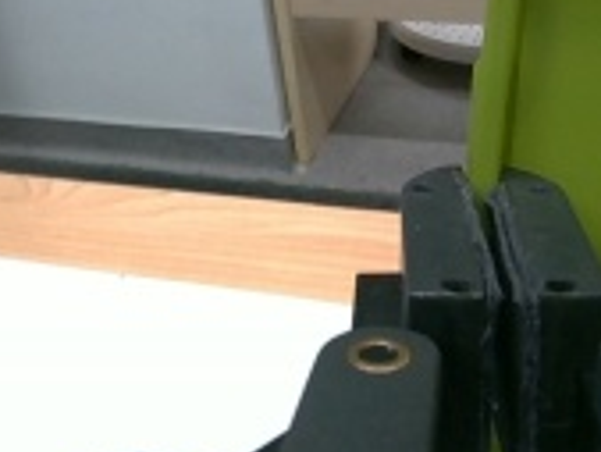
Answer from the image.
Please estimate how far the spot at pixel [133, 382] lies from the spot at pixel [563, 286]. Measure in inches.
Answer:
~10.4 in.
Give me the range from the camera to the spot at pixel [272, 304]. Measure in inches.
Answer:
~13.5 in.
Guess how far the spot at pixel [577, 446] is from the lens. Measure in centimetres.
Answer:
~7.4 cm.
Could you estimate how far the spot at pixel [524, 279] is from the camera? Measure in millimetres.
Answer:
~77 mm.
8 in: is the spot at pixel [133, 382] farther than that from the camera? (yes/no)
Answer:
Yes.
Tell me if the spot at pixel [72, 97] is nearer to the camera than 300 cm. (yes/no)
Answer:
Yes.
